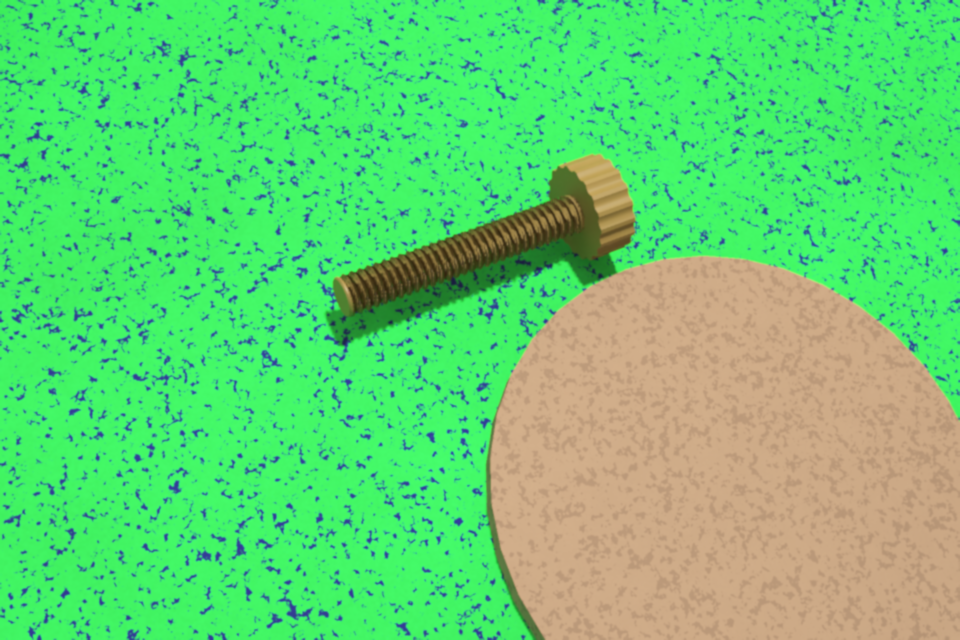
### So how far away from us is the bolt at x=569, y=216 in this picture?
The bolt at x=569, y=216 lies at roughly 27.8 cm from the camera.

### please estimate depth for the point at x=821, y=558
The range from the camera to the point at x=821, y=558 is 26.9 cm.

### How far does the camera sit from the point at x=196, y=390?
Along the camera's viewing axis, the point at x=196, y=390 is 26.2 cm out.

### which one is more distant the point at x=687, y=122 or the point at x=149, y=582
Between the point at x=687, y=122 and the point at x=149, y=582, the object deeper in the scene is the point at x=687, y=122.

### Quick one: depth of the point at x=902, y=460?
The image puts the point at x=902, y=460 at a depth of 28.1 cm.

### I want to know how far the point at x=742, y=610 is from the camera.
Relative to the camera, the point at x=742, y=610 sits at a depth of 26.2 cm.

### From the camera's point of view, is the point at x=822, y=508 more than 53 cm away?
No

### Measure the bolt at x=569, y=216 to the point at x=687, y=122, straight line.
A straight line from the bolt at x=569, y=216 to the point at x=687, y=122 would be 4.7 cm long.

